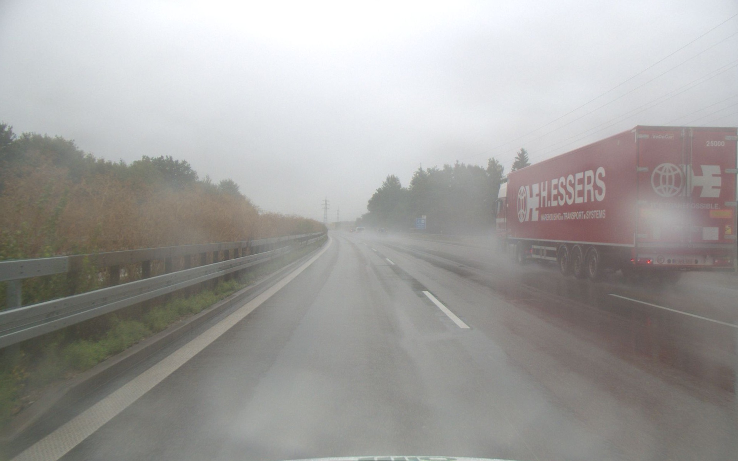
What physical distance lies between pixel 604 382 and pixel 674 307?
22.0 feet

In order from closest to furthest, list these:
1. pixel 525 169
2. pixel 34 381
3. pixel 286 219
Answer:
pixel 34 381
pixel 525 169
pixel 286 219

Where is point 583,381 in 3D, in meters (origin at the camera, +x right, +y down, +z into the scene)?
(2.13, 1.51, 6.34)

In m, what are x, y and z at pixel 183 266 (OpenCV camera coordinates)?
(-4.35, 0.86, 14.13)

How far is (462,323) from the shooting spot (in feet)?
33.2

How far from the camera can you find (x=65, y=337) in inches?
267

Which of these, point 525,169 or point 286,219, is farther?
point 286,219

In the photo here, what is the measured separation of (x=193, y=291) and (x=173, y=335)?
15.6ft

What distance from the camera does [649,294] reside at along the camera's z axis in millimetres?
13285

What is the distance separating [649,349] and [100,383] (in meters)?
11.3

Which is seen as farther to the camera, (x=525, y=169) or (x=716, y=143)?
(x=525, y=169)

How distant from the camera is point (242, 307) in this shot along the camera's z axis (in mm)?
11894

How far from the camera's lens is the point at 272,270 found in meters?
21.1

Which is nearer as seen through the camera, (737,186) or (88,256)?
(88,256)

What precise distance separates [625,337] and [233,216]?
37.9 feet

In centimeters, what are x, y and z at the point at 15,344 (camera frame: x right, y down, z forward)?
(-350, 109, 604)

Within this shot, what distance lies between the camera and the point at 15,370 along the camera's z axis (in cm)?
546

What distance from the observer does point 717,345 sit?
14.4 metres

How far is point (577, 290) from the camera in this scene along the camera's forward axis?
15186mm

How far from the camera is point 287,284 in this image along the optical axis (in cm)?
1746

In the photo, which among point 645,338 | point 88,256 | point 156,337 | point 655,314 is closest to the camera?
point 88,256

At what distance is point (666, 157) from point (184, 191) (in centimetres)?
1202

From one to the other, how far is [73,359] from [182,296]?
19.8 feet
